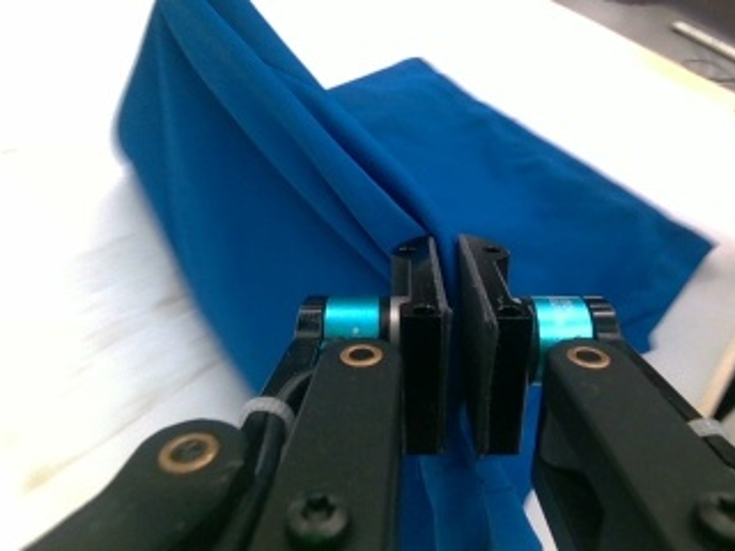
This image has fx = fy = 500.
Estimate depth: the spot at pixel (508, 187). [cm]
Answer: 26.8
The spot at pixel (726, 278) or the spot at pixel (285, 104): which one is nearer the camera?
Answer: spot at pixel (285, 104)
Work out how far the spot at pixel (269, 74) is from the camera's viewpoint. [cm]
Answer: 13.2
